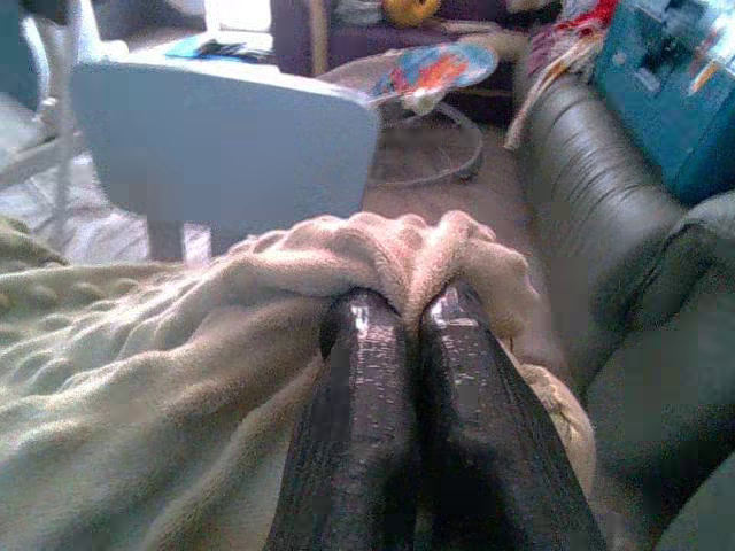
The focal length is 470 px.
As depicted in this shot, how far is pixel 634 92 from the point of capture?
2.931 ft

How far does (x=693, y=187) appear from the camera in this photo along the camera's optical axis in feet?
2.252

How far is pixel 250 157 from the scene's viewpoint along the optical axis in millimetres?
534

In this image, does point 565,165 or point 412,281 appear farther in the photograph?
point 565,165

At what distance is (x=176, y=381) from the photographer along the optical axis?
9.4 centimetres

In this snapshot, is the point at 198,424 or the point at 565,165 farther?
the point at 565,165

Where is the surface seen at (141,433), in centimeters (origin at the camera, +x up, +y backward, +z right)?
(-3.0, -8.7, -4.3)

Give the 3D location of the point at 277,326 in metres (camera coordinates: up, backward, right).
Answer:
(-0.012, -0.102, -0.020)

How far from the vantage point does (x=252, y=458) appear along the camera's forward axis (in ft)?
0.292

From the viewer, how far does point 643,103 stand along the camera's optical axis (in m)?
0.854

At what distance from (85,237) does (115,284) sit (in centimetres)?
125.6

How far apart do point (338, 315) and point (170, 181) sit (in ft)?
1.809

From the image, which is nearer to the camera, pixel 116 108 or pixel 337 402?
pixel 337 402

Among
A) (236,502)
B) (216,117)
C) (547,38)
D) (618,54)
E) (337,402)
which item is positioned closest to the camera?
(337,402)

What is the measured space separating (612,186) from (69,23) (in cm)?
100.8

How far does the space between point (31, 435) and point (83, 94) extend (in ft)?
1.884

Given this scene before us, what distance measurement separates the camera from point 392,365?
0.218ft

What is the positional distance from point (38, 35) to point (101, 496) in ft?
3.500

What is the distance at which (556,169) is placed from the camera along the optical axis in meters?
1.023

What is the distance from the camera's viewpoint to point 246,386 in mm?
98

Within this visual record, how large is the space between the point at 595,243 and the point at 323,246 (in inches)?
31.43

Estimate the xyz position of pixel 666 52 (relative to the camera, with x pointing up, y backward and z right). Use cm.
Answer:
(38.0, -79.9, 51.1)

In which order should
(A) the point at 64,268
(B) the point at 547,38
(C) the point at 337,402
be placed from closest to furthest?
(C) the point at 337,402
(A) the point at 64,268
(B) the point at 547,38
